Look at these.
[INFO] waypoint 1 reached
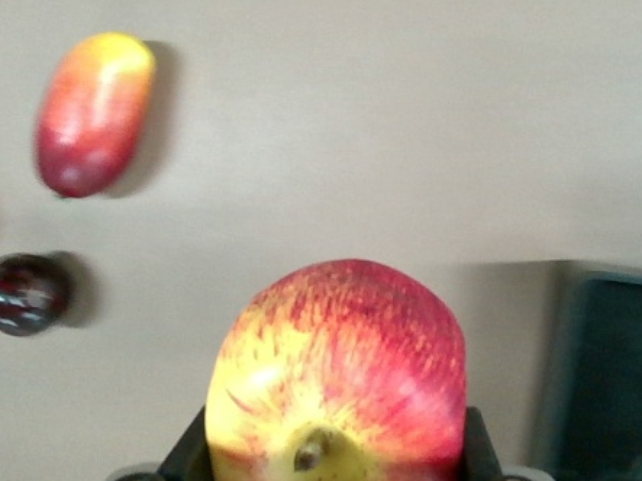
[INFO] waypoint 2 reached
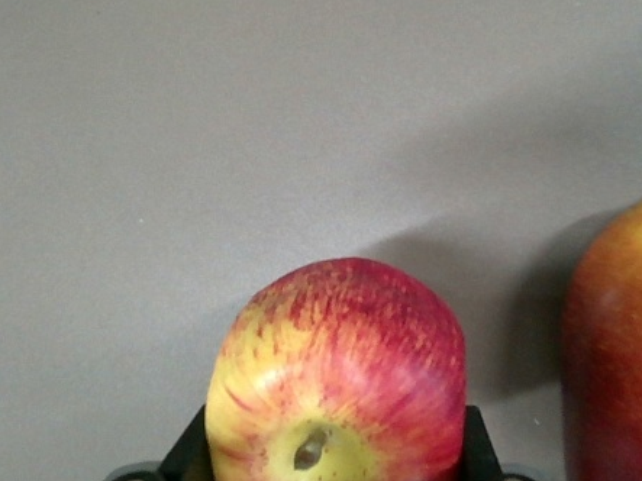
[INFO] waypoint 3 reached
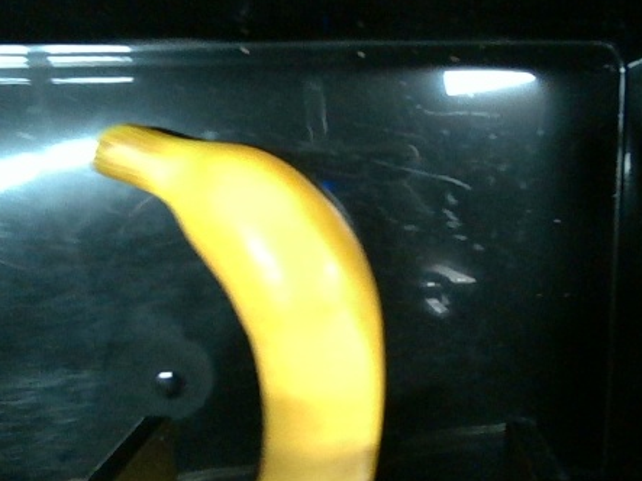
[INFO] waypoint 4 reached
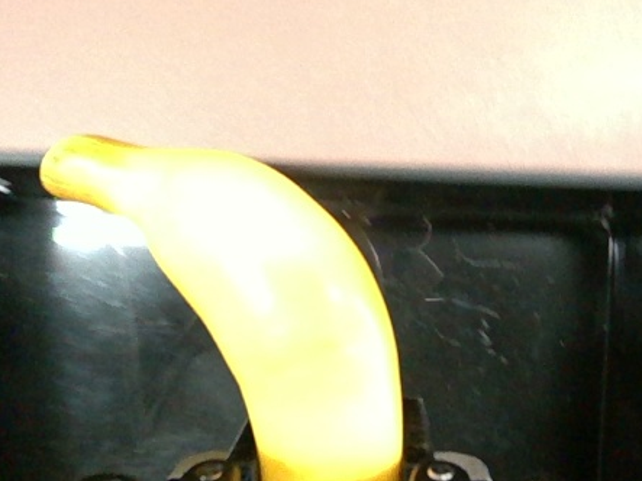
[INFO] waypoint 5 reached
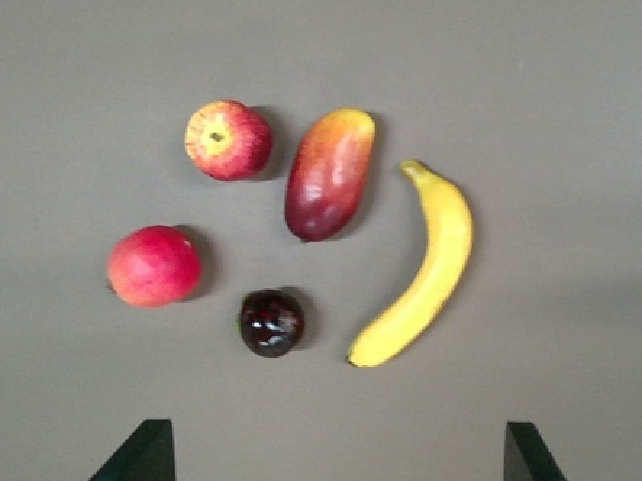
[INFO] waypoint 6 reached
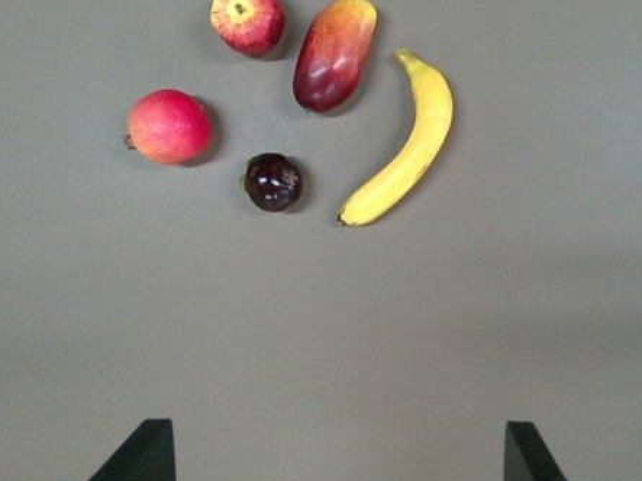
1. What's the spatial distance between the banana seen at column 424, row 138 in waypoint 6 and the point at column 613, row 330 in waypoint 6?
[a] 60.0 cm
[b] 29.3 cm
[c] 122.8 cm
[b]
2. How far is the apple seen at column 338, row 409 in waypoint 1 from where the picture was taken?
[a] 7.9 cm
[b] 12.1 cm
[b]
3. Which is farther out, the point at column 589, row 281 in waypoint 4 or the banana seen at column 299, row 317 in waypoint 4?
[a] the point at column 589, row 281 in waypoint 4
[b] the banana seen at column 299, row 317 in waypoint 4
[a]
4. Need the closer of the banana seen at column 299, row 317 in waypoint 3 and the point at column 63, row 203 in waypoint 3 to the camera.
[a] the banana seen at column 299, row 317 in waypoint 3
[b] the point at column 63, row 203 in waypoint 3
[a]
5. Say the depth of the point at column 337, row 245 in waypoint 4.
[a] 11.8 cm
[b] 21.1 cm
[a]
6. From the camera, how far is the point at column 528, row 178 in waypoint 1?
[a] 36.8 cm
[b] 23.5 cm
[a]
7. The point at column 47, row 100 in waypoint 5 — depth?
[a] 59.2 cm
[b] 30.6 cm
[a]
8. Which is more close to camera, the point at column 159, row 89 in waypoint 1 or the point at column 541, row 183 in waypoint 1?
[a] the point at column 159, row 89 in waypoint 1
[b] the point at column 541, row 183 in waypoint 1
[b]
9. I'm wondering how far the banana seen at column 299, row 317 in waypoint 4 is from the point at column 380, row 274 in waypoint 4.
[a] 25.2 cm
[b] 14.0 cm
[b]
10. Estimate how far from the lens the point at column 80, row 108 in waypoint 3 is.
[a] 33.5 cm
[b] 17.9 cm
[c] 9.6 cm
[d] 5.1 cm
[b]
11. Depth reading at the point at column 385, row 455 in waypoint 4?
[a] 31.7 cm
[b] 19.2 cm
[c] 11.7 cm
[c]
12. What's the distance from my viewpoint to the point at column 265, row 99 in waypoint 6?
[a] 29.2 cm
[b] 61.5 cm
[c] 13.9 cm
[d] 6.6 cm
[b]
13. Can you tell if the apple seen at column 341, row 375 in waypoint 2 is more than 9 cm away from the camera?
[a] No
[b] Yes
[b]
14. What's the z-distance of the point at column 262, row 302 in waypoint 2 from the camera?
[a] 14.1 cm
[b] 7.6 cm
[a]
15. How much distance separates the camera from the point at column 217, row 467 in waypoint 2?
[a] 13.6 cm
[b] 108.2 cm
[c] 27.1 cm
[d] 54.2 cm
[a]
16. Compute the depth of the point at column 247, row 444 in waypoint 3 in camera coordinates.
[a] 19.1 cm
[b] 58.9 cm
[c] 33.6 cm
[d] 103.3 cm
[a]
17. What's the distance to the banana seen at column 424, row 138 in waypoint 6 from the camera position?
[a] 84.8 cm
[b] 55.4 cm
[b]
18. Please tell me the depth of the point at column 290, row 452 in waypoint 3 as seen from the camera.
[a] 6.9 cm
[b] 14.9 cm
[b]
